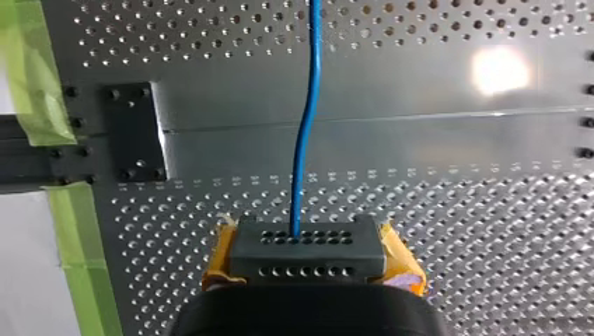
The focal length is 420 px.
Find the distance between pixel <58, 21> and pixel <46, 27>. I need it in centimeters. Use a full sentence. The distance separating pixel <58, 21> and pixel <46, 27> is roughly 1.3 centimeters.
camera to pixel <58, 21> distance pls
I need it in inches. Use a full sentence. The camera is separated from pixel <58, 21> by 15.8 inches.
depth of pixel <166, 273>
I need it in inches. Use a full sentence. In camera coordinates, pixel <166, 273> has a depth of 18.5 inches.
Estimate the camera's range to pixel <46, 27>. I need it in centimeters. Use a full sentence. Pixel <46, 27> lies at roughly 40.2 centimeters from the camera.
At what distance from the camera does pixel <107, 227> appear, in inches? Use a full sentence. Relative to the camera, pixel <107, 227> sits at a depth of 18.0 inches.
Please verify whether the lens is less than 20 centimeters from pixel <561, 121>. nope
